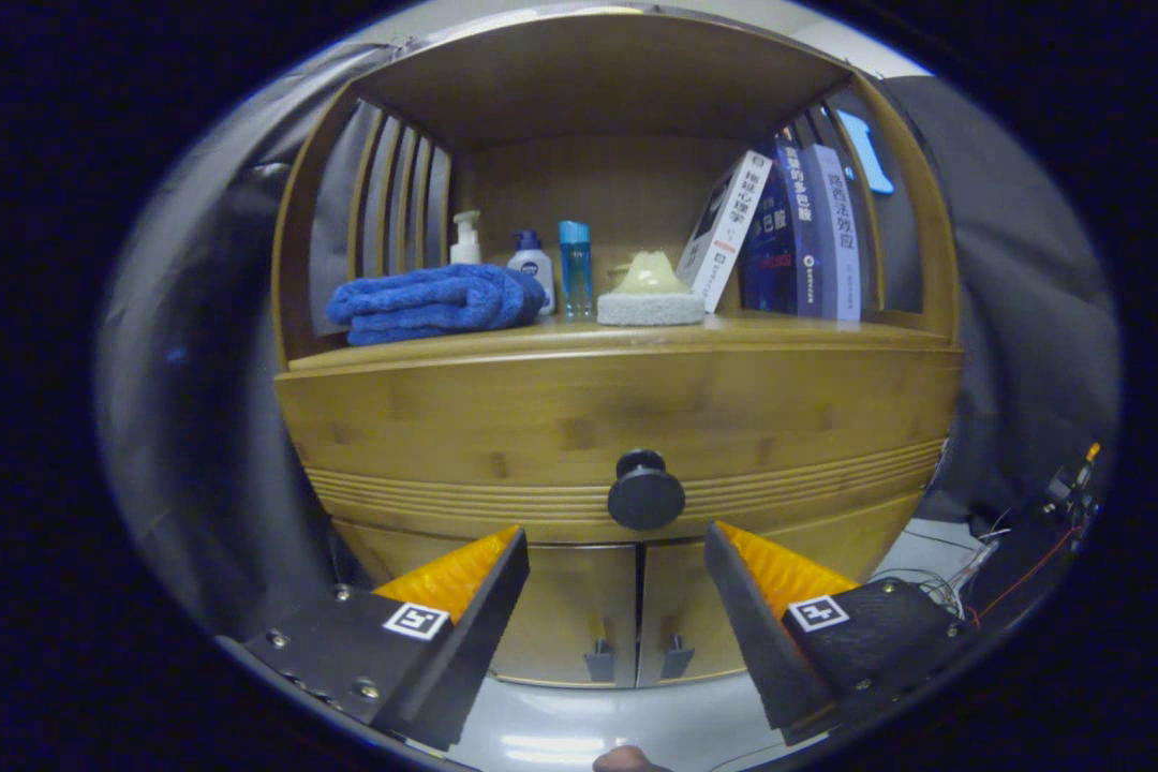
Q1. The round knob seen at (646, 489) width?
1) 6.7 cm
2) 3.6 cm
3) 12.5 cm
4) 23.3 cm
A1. 2) 3.6 cm

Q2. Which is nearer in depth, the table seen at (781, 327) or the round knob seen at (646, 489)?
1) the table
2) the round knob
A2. 2) the round knob

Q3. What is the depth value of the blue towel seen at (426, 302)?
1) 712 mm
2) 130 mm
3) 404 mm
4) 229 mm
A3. 4) 229 mm

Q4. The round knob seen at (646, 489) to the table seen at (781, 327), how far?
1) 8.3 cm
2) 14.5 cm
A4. 2) 14.5 cm

